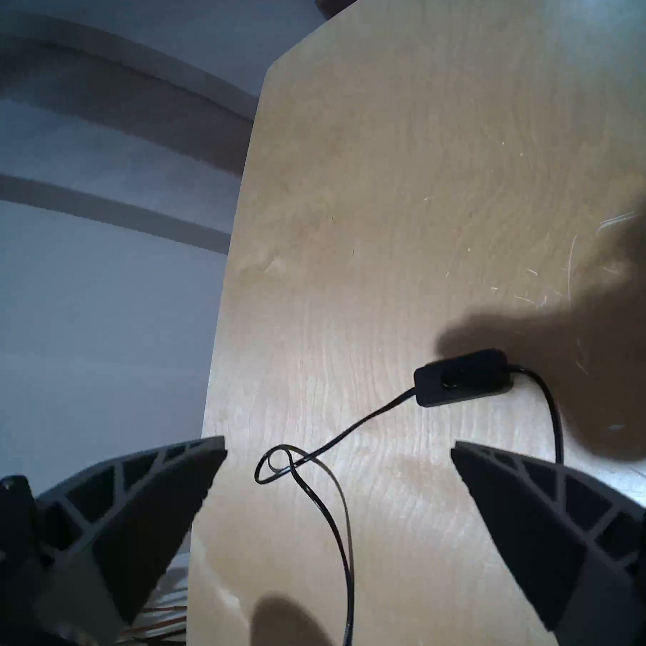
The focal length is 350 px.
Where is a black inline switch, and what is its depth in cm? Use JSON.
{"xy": [477, 374], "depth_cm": 19.7}
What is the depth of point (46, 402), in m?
1.169
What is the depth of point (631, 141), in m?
0.152
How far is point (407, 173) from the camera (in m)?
0.268
